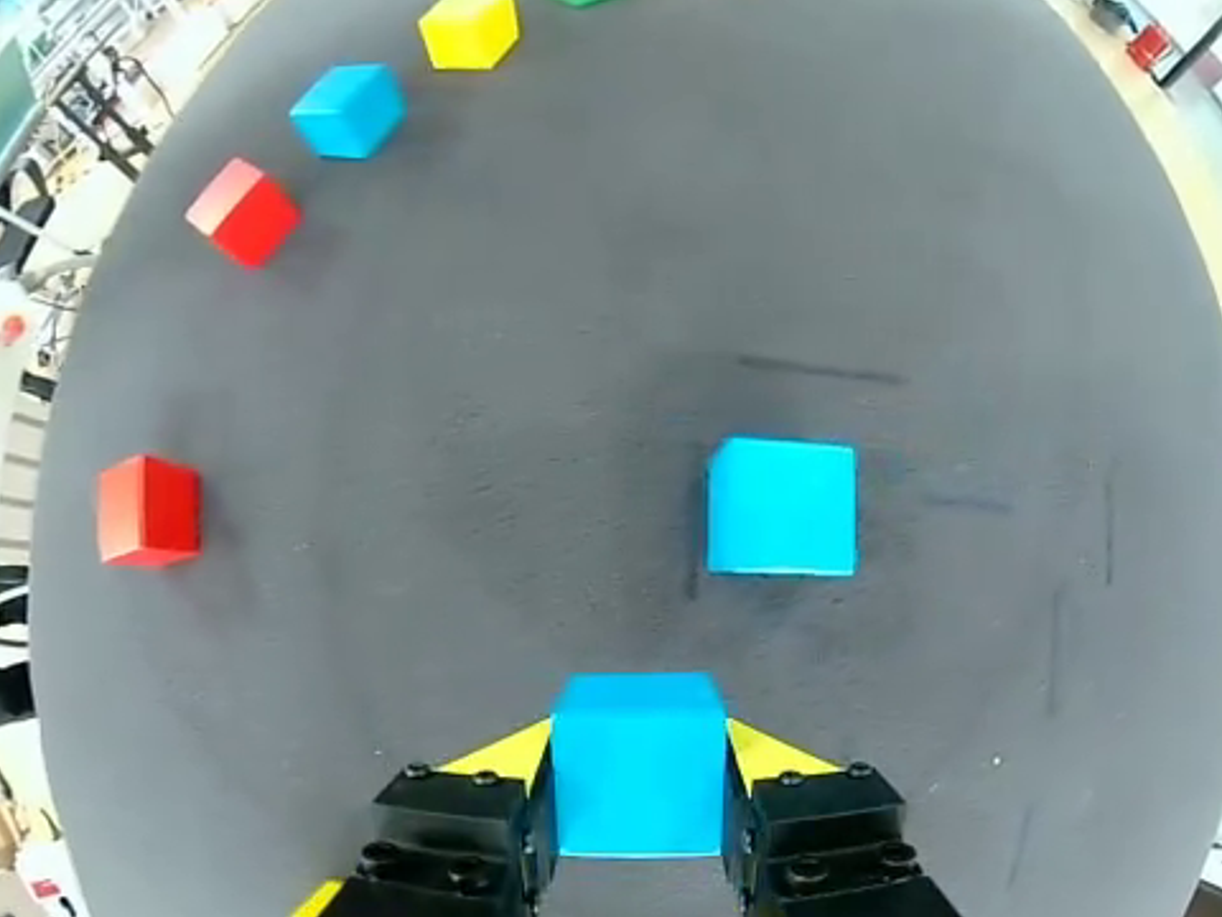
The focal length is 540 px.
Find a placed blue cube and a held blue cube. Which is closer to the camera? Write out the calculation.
Placed blue cube: pixel (780, 505), depth ~ 11.6 cm
Held blue cube: pixel (637, 793), depth ~ 8.3 cm
Comparison: 8.3 < 11.6
Closer: held blue cube
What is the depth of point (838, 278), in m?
0.15
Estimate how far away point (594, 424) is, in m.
0.14
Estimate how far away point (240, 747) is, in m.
0.13
